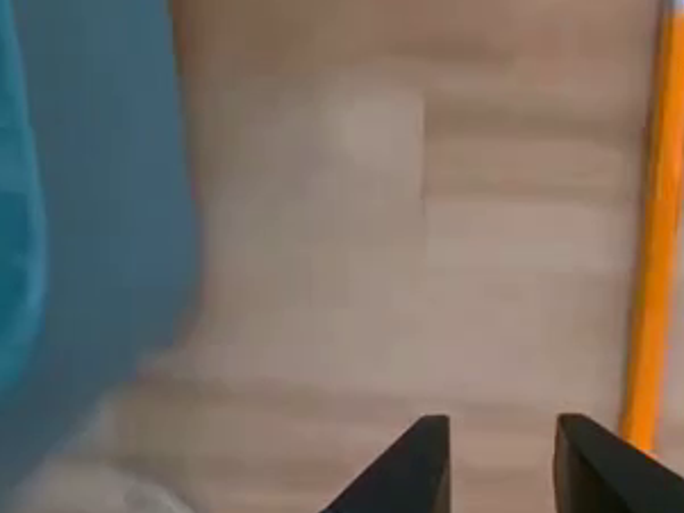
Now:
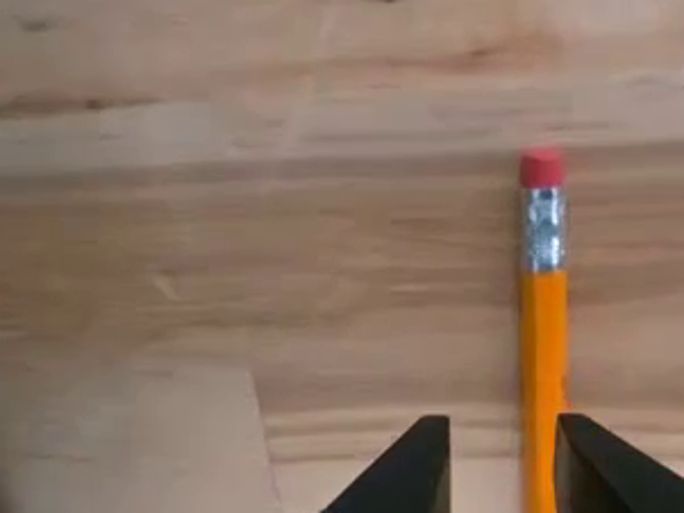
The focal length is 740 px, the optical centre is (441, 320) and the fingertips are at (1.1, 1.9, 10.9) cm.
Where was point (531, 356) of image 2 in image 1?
[660, 103]
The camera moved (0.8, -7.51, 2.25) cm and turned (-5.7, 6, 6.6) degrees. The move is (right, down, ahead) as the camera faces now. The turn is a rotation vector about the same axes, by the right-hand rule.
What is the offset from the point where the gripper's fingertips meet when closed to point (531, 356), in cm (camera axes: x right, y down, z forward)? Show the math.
Same point in image 1: (660, 103)
Lens distortion: small
Without the rotation = (660, 103) rotated by (5.7, -6, -6.6) degrees = (554, 7)
Shift in y = 7 - 356 = -349 px
Pixels from centre = 7 - 320 = -313 px
Depth = (focal length × move down - pixels from centre × move ahead) / shift = (740 × (-7.51) - (-313) × 2.25) / (-349) = (-5557.4 - (-704.25)) / (-349) = -4853.15 / (-349) = 13.9 cm
Right of the camera = (x - centre x) × depth / focal length = (531 - 441) × 13.9 / 740 = 1.7 cm
Down from the camera = (y - centre y) × depth / focal length = (356 - 320) × 13.9 / 740 = 0.7 cm
Offset = (right, down, depth) - fingertips = (1.7, 0.7, 13.9) - (1.1, 1.9, 10.9) = (0.6, -1.2, 3.0) cm
If I closed now, would that point be between the fingertips? no
